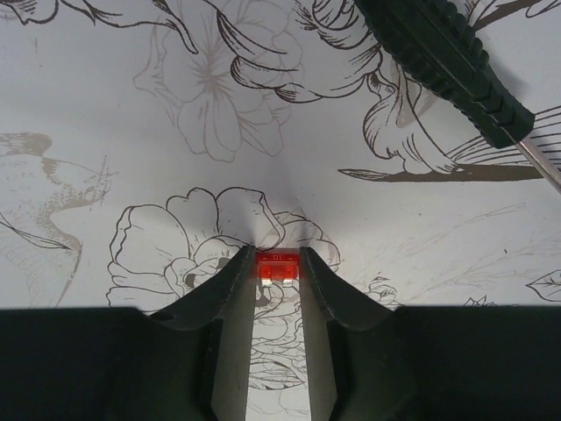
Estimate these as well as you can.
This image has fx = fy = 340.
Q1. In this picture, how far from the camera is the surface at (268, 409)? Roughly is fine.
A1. Roughly 21 centimeters

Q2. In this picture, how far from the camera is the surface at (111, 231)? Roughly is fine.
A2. Roughly 14 centimeters

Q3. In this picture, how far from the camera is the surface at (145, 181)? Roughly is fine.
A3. Roughly 13 centimeters

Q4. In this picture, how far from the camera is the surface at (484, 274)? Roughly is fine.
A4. Roughly 17 centimeters

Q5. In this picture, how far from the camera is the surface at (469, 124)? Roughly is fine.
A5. Roughly 13 centimeters

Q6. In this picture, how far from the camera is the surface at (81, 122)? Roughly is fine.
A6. Roughly 12 centimeters

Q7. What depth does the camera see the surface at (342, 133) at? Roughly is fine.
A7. Roughly 13 centimeters

